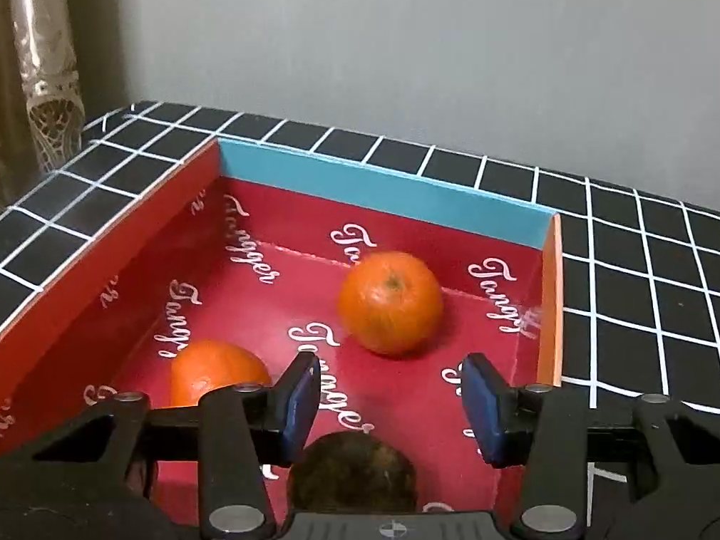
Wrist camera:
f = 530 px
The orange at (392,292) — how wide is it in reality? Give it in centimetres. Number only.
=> 4.4
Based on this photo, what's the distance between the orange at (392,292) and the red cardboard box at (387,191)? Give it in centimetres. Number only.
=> 5.2
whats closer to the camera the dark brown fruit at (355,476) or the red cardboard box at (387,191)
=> dark brown fruit
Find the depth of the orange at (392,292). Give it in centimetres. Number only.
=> 21.5
